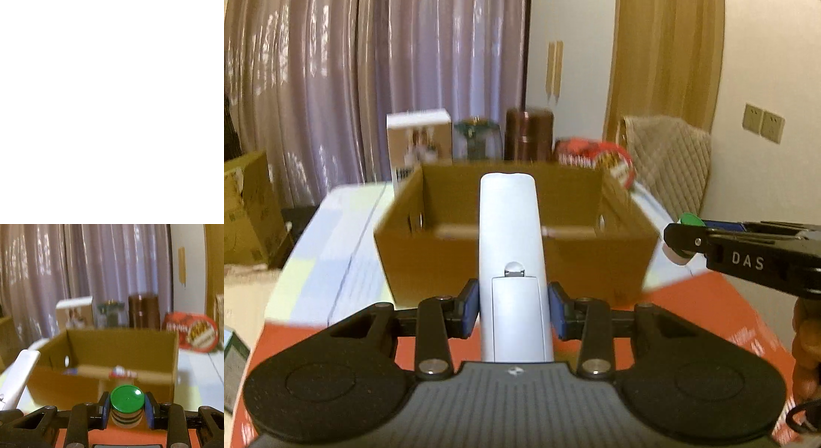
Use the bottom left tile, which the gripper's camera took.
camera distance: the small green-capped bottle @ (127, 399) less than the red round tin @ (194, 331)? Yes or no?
yes

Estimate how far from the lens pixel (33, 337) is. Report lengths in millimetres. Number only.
1809

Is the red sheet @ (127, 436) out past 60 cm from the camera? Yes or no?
no

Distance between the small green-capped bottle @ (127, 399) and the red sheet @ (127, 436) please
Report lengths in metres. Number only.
0.243

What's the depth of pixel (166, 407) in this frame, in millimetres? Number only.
89

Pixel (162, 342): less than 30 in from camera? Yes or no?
yes

